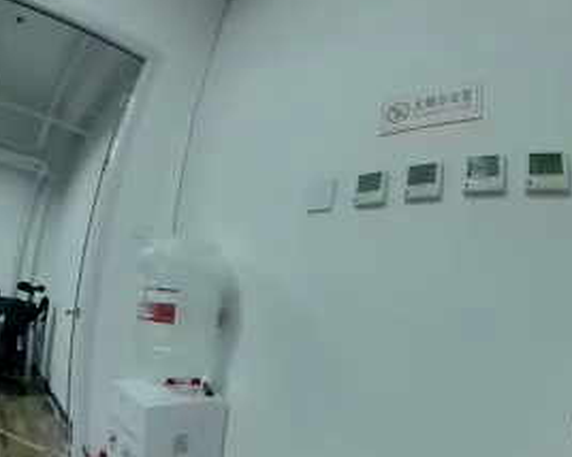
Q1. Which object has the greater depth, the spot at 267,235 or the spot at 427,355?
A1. the spot at 267,235

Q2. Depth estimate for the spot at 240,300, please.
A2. 101.4 cm

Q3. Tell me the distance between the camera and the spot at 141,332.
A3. 88.3 cm

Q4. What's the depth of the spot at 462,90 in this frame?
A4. 73.8 cm

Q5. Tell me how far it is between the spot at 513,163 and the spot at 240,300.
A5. 82.7 cm

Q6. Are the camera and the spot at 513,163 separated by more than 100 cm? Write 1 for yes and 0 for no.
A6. 0

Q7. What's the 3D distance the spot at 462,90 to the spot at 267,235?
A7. 65.8 cm

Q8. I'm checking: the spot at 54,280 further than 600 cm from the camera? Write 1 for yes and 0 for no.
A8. 0

